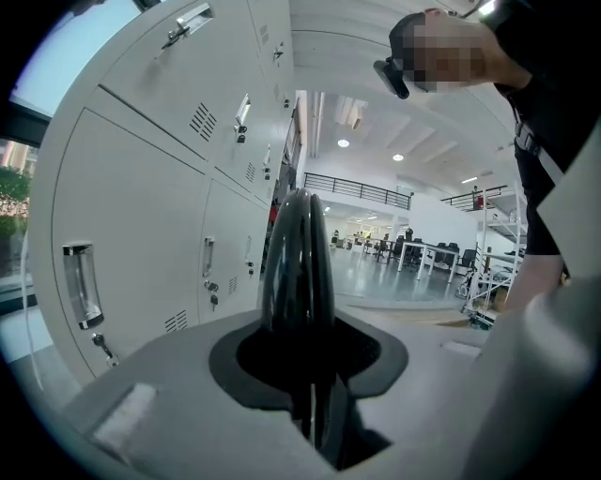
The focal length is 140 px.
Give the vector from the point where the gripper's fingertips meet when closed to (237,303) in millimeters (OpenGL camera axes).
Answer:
(-298, -250, -447)

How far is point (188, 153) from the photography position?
0.202 meters

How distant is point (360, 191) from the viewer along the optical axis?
691.9 cm

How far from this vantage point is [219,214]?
35.6cm

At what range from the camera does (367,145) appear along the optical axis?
21.165ft

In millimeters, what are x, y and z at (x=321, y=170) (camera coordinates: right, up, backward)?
(963, 3367, -6985)

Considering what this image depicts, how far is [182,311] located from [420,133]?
8.544 meters

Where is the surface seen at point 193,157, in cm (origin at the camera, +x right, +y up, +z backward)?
(-21.6, 15.4, -21.9)

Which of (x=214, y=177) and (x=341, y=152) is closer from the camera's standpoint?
(x=214, y=177)

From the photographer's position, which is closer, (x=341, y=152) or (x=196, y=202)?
(x=196, y=202)

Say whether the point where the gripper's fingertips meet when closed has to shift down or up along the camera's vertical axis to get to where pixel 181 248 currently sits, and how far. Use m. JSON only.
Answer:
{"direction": "up", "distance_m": 0.024}

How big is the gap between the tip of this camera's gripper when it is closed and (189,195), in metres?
0.299

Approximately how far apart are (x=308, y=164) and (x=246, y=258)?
24.518 feet

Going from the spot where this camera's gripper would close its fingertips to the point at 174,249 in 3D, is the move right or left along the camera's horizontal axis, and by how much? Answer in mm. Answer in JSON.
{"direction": "left", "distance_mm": 255}

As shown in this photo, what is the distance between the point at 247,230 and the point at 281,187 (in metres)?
1.177

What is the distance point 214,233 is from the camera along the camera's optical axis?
1.147 feet

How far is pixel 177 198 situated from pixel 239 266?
1.302 feet

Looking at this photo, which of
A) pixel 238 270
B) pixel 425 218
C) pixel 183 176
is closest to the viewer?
pixel 183 176

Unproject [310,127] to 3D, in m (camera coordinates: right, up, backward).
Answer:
(0.290, 4.294, -4.911)

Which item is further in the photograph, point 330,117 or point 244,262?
point 330,117

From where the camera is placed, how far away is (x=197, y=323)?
29.2 cm

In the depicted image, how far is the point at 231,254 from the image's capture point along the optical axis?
463 mm

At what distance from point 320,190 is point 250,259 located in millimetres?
6971

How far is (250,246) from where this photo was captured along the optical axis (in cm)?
64.0

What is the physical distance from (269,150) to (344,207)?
22.850 ft

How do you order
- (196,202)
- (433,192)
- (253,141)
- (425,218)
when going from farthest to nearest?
(433,192)
(425,218)
(253,141)
(196,202)

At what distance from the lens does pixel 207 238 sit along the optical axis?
31.7 cm
